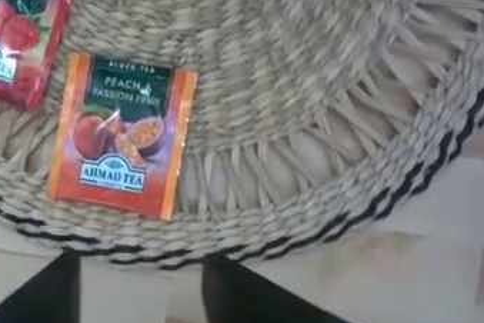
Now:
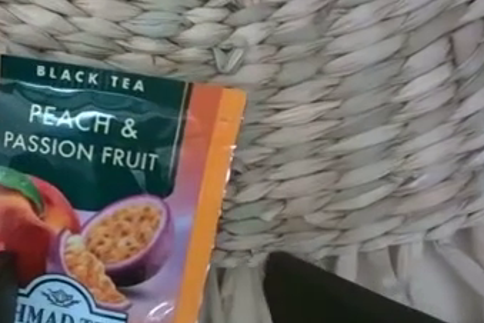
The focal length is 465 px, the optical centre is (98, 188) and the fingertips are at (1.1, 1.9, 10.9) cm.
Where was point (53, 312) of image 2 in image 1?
[110, 171]
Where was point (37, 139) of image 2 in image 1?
[108, 91]
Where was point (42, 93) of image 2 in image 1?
[111, 73]
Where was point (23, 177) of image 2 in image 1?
[101, 108]
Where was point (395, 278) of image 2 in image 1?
[257, 160]
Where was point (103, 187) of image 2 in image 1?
[136, 113]
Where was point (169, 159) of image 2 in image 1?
[165, 101]
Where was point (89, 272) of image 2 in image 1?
[129, 150]
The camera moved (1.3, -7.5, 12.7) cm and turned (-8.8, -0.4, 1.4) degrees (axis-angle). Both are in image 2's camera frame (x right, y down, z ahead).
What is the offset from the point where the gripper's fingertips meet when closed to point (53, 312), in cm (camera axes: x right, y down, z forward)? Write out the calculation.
Same point in image 1: (110, 171)
Lens distortion: small
With the camera's turn undone = (110, 171) rotated by (8.8, 0.4, -1.4) degrees = (112, 98)
Disparity in y = 98 − 312 = -214 px
Pixels from centre = 98 − 188 = -90 px
Depth = (focal length × move down − pixels from centre × move ahead) / disparity = (465 × (-7.5) − (-90) × 12.7) / (-214) = (-3487.5 − (-1143)) / (-214) = -2344.5 / (-214) = 11.0 cm
Right of the camera = (x − centre x) × depth / focal length = (53 − 98) × 11.0 / 465 = -1.1 cm
Down from the camera = (y − centre y) × depth / focal length = (312 − 188) × 11.0 / 465 = 2.9 cm
From the fingertips = (right, down, depth) − fingertips = (-1.1, 2.9, 11.0) − (1.1, 1.9, 10.9) = (-2.2, 1.0, 0.1) cm
Is that point where the fingertips would close? maybe
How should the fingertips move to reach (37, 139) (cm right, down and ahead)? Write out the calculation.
Same point in image 1: (108, 91)
Lens distortion: small
With the camera's turn undone = (108, 91) rotated by (8.8, 0.4, -1.4) degrees = (108, 13)
Disparity in y = 13 − 139 = -126 px
Pixels from centre = 13 − 188 = -175 px
Depth = (focal length × move down − pixels from centre × move ahead) / disparity = (465 × (-7.5) − (-175) × 12.7) / (-126) = (-3487.5 − (-2222.5)) / (-126) = -1265 / (-126) = 10.0 cm
Right of the camera = (x − centre x) × depth / focal length = (37 − 98) × 10.0 / 465 = -1.3 cm
Down from the camera = (y − centre y) × depth / focal length = (139 − 188) × 10.0 / 465 = -1.1 cm
From the fingertips = (right, down, depth) − fingertips = (-1.3, -1.1, 10.0) − (1.1, 1.9, 10.9) = (-2.4, -3.0, -0.9) cm
Is that point where the fingertips would close? no
